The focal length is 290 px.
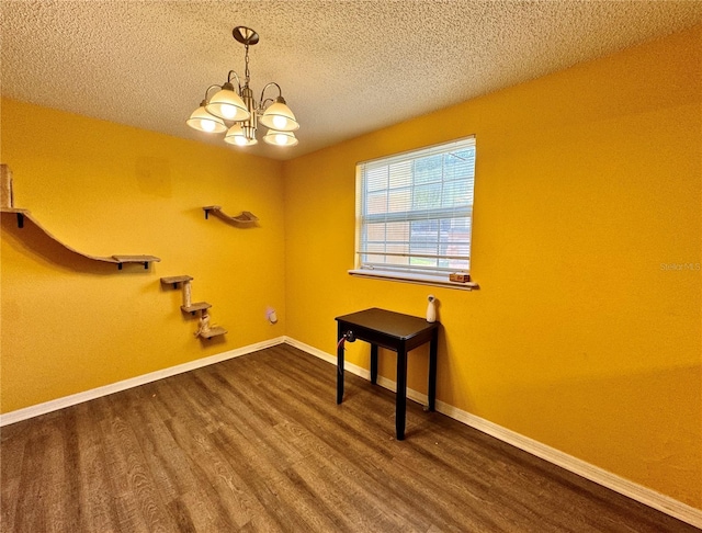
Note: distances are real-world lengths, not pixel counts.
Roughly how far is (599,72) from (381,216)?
169cm

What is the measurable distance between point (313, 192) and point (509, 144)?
205 cm

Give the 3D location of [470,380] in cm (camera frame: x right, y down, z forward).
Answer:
(88, 84, 212)

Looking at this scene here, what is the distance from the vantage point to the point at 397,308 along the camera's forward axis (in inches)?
101

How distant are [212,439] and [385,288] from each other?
1731 mm

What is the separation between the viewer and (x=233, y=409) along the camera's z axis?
2.30 metres

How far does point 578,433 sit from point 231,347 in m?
3.18

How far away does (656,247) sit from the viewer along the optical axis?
143 cm

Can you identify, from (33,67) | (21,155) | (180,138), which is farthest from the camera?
(180,138)

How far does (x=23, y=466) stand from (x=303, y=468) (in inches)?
65.3

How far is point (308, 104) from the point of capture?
2.13m

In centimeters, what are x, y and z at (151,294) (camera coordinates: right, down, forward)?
(-191, 27, 276)

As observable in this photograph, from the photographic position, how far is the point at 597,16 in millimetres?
1271

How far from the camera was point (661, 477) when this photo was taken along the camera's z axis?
1.45 m

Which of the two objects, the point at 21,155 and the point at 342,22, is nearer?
the point at 342,22

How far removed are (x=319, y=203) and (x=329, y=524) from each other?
8.87 ft

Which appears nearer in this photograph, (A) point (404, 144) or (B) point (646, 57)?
(B) point (646, 57)

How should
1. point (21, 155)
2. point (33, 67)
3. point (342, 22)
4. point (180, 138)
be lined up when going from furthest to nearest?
1. point (180, 138)
2. point (21, 155)
3. point (33, 67)
4. point (342, 22)

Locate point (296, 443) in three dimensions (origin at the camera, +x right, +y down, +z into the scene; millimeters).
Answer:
(-363, 1183, 1919)

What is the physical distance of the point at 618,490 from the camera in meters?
1.55

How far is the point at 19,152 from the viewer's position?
82.5 inches

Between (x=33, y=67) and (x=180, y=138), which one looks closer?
(x=33, y=67)

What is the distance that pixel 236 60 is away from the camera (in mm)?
1612
